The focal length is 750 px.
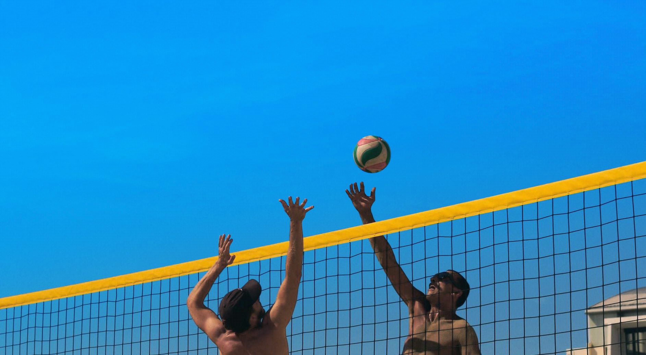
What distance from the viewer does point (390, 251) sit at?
6207 mm

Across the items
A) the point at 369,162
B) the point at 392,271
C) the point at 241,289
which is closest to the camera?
the point at 241,289

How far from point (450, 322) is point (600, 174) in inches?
60.6

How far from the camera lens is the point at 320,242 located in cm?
675

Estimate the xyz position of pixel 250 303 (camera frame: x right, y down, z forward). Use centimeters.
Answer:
(-48, 83, 497)

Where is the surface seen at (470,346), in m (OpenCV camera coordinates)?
(1.02, 1.17, 5.19)

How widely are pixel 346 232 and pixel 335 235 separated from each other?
0.14 m

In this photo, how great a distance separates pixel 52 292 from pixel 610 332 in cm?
1856

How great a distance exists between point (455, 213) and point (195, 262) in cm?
267

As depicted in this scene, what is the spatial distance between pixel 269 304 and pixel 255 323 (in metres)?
1.32

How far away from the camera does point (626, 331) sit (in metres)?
20.4

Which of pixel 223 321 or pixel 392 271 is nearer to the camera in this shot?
pixel 223 321

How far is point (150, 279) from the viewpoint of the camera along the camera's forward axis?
767cm

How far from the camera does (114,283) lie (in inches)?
316

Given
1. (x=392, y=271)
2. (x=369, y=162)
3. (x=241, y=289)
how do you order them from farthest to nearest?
1. (x=369, y=162)
2. (x=392, y=271)
3. (x=241, y=289)

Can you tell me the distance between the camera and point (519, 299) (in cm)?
550

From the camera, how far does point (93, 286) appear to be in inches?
324

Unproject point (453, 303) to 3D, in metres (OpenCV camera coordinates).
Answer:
(0.96, 0.93, 5.55)

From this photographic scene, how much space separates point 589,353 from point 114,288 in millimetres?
14442

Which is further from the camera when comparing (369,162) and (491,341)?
(369,162)

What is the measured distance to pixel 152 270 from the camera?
25.1 feet

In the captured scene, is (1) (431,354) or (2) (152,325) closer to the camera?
(1) (431,354)

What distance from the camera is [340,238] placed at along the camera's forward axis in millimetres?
6605
